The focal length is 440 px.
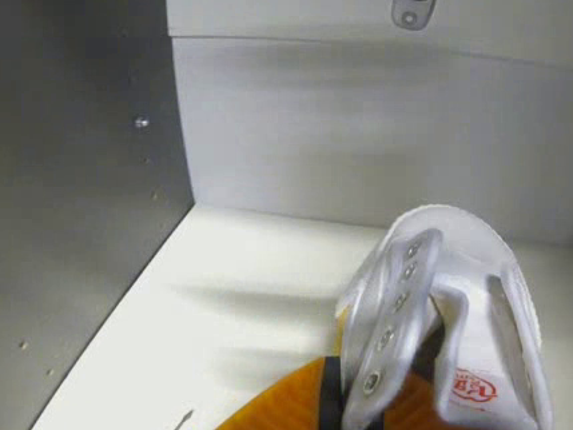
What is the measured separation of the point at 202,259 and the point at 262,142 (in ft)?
0.327

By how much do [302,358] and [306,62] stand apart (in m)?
0.196

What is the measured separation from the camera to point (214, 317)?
0.806 feet

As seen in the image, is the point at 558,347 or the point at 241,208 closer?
the point at 558,347

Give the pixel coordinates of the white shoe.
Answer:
(445, 307)

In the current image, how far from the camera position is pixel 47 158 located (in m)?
0.201

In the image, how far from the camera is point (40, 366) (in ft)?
0.665

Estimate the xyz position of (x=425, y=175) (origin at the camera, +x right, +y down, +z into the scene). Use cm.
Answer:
(9.2, -2.9, 27.9)

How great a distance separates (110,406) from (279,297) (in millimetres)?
124

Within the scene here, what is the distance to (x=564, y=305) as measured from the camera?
0.743 ft

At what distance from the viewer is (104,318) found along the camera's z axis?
0.815 feet

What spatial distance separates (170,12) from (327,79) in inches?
4.70

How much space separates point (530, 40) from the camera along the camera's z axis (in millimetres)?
205

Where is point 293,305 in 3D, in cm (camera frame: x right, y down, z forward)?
(0.3, 6.0, 25.1)

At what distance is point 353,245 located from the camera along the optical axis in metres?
0.293

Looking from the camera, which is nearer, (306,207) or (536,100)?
(536,100)

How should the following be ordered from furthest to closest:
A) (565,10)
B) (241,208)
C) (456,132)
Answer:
(241,208) > (456,132) > (565,10)

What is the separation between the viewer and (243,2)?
23.8 centimetres
